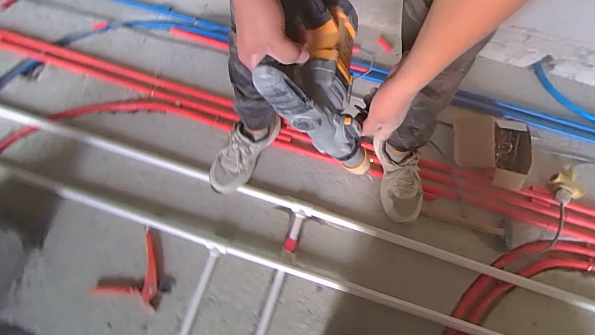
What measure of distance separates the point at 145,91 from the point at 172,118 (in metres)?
0.150

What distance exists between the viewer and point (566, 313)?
85.1 centimetres

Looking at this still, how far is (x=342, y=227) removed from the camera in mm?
924

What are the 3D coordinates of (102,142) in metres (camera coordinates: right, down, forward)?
(-0.610, -0.079, 1.003)

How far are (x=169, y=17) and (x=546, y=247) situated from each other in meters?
1.488

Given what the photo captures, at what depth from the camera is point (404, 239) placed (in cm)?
91.1

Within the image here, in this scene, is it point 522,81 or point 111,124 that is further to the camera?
point 522,81

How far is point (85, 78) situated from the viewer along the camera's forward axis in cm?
110.4

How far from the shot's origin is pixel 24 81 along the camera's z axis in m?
1.117

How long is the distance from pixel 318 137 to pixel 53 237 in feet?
2.676

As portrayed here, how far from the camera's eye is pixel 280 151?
3.329ft

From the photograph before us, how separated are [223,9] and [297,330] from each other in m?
1.169

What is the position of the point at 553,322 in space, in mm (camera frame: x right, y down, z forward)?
(672, 406, 843)

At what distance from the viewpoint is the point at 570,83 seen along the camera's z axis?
117.3cm

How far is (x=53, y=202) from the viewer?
0.902m

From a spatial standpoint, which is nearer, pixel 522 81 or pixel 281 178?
pixel 281 178

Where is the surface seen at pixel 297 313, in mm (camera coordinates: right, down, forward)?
(1, 379, 836)

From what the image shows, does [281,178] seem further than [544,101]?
No

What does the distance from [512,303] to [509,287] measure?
0.039 m

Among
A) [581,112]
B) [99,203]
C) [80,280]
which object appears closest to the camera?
[80,280]

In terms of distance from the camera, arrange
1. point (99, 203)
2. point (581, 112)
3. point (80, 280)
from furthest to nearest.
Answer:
point (581, 112) → point (99, 203) → point (80, 280)

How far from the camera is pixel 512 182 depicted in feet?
3.082

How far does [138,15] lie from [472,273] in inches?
56.98
